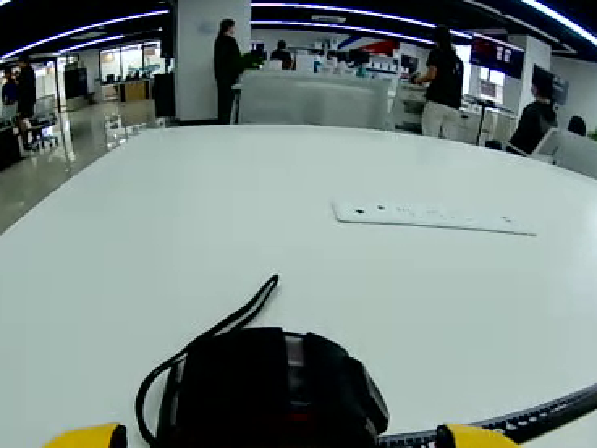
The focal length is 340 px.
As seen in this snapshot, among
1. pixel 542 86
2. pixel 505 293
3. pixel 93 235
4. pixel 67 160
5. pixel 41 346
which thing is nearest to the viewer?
pixel 41 346

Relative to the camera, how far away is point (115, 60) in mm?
4951

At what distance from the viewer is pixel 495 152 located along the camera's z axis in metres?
0.922

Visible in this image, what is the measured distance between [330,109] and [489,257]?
74.4 cm

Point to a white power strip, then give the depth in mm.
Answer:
(436, 217), 411 mm

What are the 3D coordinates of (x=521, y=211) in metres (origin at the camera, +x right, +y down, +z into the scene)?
(0.367, -0.034, 0.477)

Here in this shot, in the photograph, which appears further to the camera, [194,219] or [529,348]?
[194,219]

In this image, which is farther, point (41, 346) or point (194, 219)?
point (194, 219)

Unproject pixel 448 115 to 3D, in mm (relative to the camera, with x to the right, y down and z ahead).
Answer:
(1246, -944, 2569)

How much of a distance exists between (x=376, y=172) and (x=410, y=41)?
6392mm

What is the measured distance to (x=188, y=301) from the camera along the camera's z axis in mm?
246

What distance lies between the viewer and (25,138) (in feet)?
11.853

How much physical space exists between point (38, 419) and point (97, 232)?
0.800 ft

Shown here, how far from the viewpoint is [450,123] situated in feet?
8.531

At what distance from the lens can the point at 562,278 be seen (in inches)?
11.92

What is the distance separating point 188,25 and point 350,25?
285.4cm

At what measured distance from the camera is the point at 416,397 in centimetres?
17.6

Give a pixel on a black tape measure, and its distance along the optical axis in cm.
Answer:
(270,418), 8.7 cm

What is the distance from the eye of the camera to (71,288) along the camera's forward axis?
9.81 inches
